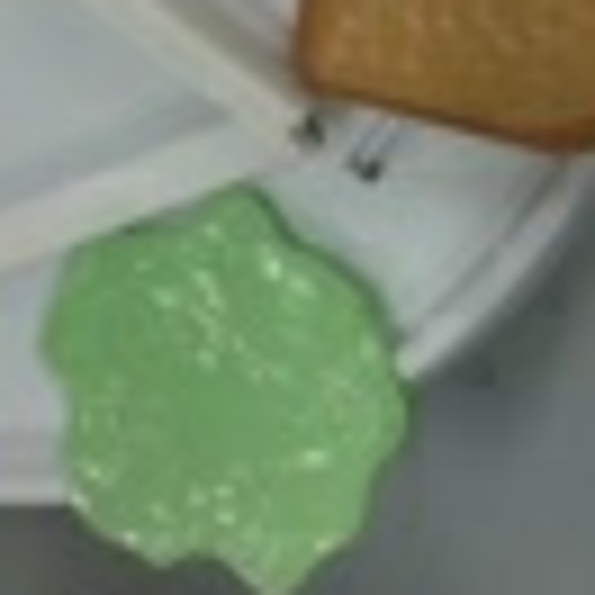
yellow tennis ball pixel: not in frame
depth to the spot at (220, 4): 228 mm
